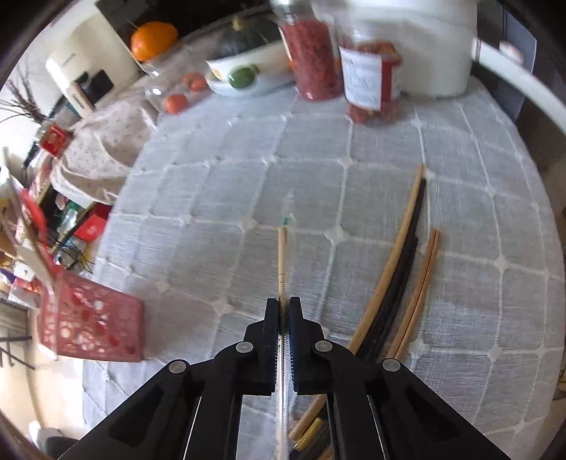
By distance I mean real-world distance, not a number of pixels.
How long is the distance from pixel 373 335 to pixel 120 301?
213 mm

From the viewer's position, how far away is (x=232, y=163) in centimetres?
21.0

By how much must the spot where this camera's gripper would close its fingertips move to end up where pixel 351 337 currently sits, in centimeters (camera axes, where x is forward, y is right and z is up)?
(0.0, 4.2, -2.1)

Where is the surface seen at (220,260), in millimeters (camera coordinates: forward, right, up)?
(175, -53, -9)

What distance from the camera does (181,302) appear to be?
0.563 ft

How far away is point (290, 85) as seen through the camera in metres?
0.241

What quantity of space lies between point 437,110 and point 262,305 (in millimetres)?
280

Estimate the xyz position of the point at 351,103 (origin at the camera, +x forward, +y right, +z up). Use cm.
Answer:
(17.1, 6.5, 14.2)

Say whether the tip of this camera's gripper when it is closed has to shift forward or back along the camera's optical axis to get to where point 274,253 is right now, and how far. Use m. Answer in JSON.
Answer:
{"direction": "forward", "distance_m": 0.035}

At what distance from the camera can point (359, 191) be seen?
163mm

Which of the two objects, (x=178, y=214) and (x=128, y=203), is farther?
(x=128, y=203)

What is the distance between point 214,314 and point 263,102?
0.857 ft

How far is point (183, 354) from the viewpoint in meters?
0.154

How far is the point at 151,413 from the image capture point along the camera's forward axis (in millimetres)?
42

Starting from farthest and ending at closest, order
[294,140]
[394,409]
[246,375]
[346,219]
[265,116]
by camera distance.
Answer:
[265,116] > [294,140] > [346,219] > [246,375] > [394,409]

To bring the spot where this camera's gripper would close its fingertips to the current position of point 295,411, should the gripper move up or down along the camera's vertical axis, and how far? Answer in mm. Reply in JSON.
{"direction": "down", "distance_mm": 74}

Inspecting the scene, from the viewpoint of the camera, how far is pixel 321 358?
0.224 feet

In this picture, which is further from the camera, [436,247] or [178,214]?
[178,214]

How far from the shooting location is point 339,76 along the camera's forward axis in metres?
0.187

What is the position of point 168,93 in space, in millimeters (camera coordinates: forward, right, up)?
(277, -210, 281)

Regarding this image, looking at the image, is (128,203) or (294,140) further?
(128,203)

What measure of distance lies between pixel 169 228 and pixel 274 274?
0.128m

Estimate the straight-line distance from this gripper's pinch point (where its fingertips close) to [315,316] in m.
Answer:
0.024

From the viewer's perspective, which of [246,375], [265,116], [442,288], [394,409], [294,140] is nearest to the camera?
[394,409]

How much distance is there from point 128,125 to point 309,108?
0.437m

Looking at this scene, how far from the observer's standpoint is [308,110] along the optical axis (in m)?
0.214

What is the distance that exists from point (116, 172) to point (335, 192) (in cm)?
60.2
